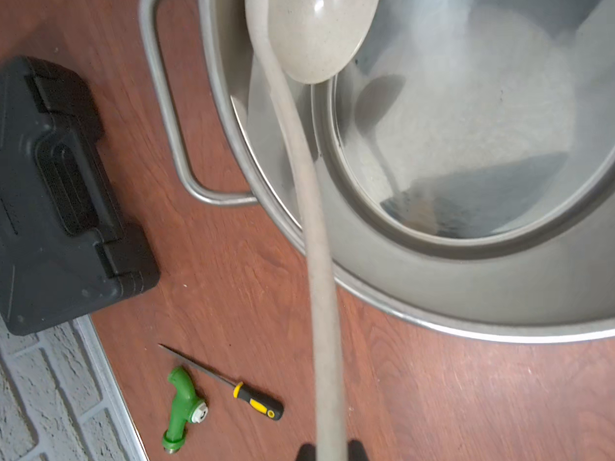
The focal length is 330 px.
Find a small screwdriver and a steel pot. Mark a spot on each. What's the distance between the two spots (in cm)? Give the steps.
Small screwdriver: pixel (262, 401), depth ≈ 37.0 cm
Steel pot: pixel (609, 58), depth ≈ 23.6 cm
Offset in the image plane ≈ 39.6 cm
Depth offset = 37.0 - 23.6 = 13.4 cm
Distance = √(offset in the image plane² + depth offset²) = √(39.6² + 13.4²) = 41.8 cm
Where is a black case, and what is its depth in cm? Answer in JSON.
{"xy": [63, 260], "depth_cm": 33.1}
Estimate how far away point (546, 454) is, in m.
0.313
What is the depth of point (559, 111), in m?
0.250
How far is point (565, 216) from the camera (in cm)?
25.9
